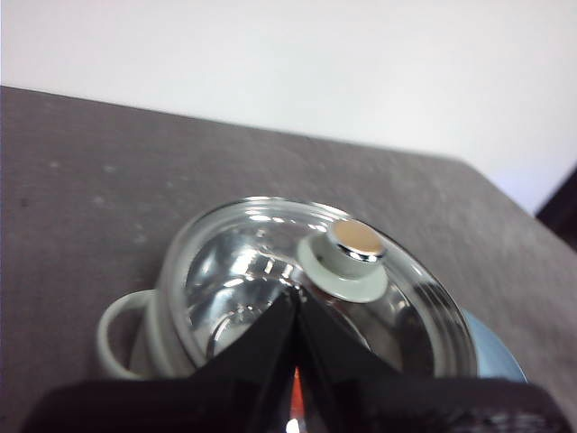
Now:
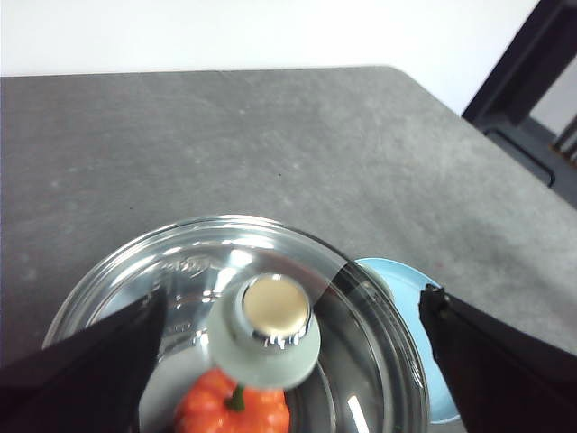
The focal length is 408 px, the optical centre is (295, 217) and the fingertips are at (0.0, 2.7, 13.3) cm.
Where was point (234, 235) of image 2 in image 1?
[314, 222]
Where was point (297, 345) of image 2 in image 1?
[369, 265]
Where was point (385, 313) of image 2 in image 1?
[439, 299]
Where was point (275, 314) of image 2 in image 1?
[356, 242]
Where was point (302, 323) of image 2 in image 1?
[374, 254]
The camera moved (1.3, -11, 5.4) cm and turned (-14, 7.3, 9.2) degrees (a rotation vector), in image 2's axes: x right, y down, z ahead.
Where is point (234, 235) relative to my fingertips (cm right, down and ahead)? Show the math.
Same point in image 1: (314, 222)
Lens distortion: small
Without the rotation = (314, 222) rotated by (14, -7.3, -9.2) degrees = (254, 122)
Disparity in y = 122 - 235 = -113 px
Pixels from centre = 122 - 217 = -95 px
Depth = (focal length · move down - pixels from centre · move ahead) / disparity = (408 · (-11) - (-95) · 5.4) / (-113) = (-4488 - (-513)) / (-113) = -3975 / (-113) = 35.2 cm
Right of the camera = (x - centre x) · depth / focal length = (234 - 295) · 35.2 / 408 = -5.3 cm
Down from the camera = (y - centre y) · depth / focal length = (235 - 217) · 35.2 / 408 = 1.6 cm
Offset = (right, down, depth) - fingertips = (-5.3, 1.6, 35.2) - (0.0, 2.7, 13.3) = (-5.3, -1.1, 21.9) cm
If I closed now, would that point be between the fingertips? no
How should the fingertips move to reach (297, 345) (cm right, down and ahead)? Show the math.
Same point in image 1: (369, 265)
Lens distortion: small
Without the rotation = (369, 265) rotated by (14, -7.3, -9.2) degrees = (315, 157)
Disparity in y = 157 - 345 = -188 px
Pixels from centre = 157 - 217 = -60 px
Depth = (focal length · move down - pixels from centre · move ahead) / disparity = (408 · (-11) - (-60) · 5.4) / (-188) = (-4488 - (-324)) / (-188) = -4164 / (-188) = 22.1 cm
Right of the camera = (x - centre x) · depth / focal length = (297 - 295) · 22.1 / 408 = 0.1 cm
Down from the camera = (y - centre y) · depth / focal length = (345 - 217) · 22.1 / 408 = 6.9 cm
Offset = (right, down, depth) - fingertips = (0.1, 6.9, 22.1) - (0.0, 2.7, 13.3) = (0.1, 4.2, 8.8) cm
If I closed now, would that point be between the fingertips? no
